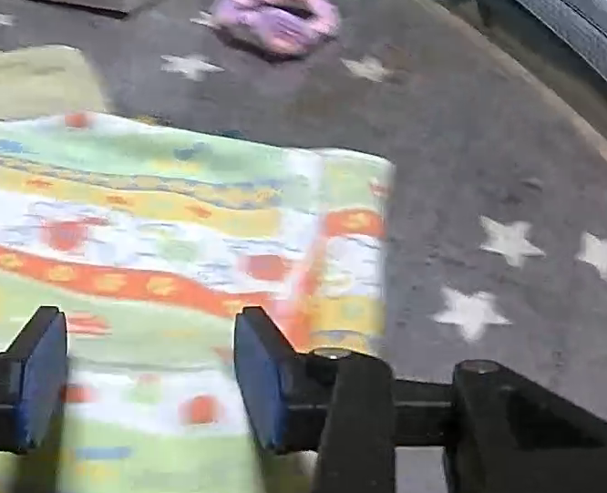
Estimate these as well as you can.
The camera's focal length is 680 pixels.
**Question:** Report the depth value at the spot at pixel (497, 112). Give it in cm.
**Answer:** 29.4 cm

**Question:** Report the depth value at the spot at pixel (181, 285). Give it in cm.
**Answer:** 19.1 cm

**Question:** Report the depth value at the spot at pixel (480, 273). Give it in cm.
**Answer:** 22.1 cm

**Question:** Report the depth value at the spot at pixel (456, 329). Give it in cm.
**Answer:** 20.4 cm

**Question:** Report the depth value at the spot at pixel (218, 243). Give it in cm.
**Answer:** 20.4 cm

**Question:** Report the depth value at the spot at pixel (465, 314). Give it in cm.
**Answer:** 20.8 cm

